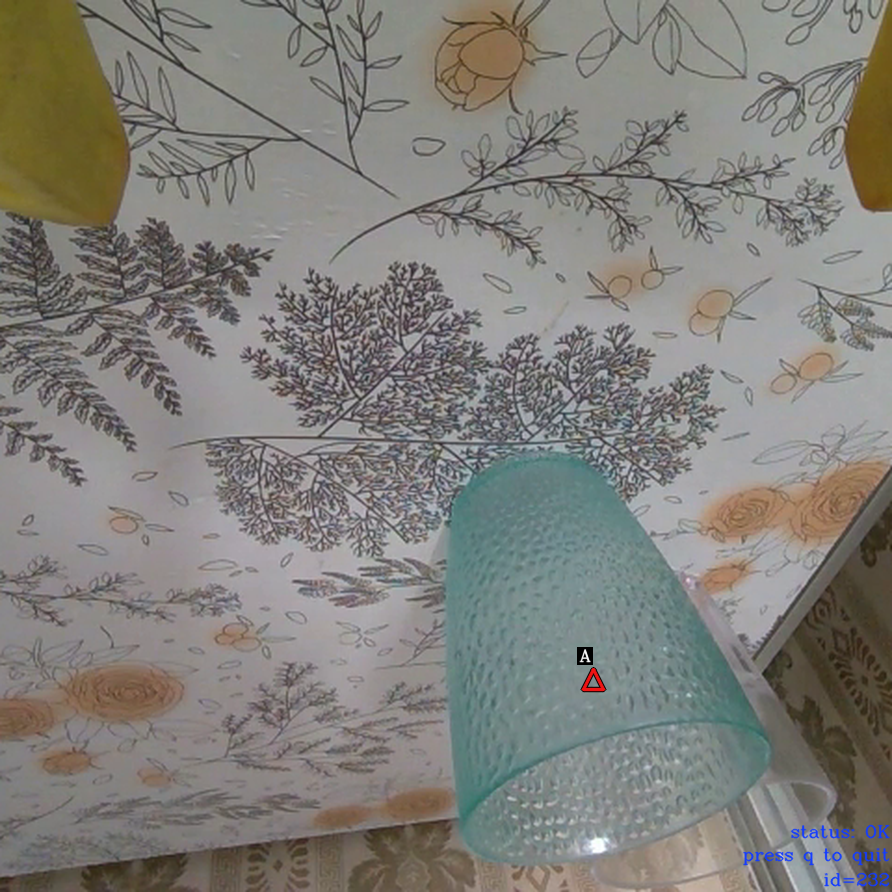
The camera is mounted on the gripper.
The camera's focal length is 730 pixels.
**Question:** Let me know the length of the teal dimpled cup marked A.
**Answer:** Approximately 0.110 metres

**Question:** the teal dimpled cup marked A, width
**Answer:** Approximately 0.067 metres

